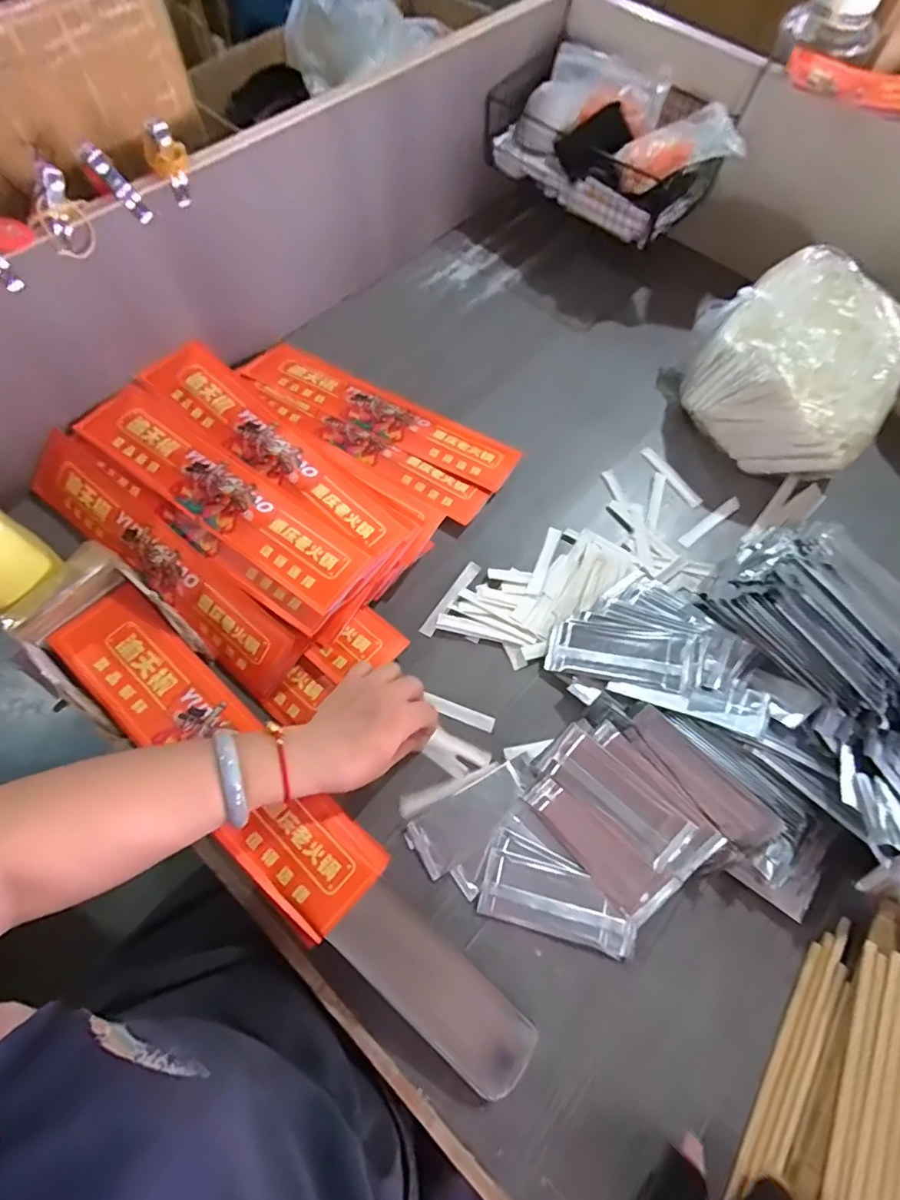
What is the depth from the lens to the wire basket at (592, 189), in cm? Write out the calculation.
Edge pixels: (491, 90), (690, 213)
Real size parallel to the image plane: about 29.6 cm
Size in the image = sqrt((690 - 491)^2 + (213 - 90)^2) = 234 px
Focal length: about 540 px
Depth = focal length * real size / size in the image = 540 * 29.6 / 234 = 68.3 cm
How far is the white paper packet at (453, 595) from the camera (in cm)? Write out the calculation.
Edge pixels: (477, 564), (423, 634)
Real size parallel to the image plane: about 8.9 cm
Size in the image = sqrt((477 - 423)^2 + (634 - 564)^2) = 88 px
Depth = focal length * real size / size in the image = 540 * 8.9 / 88 = 54.6 cm
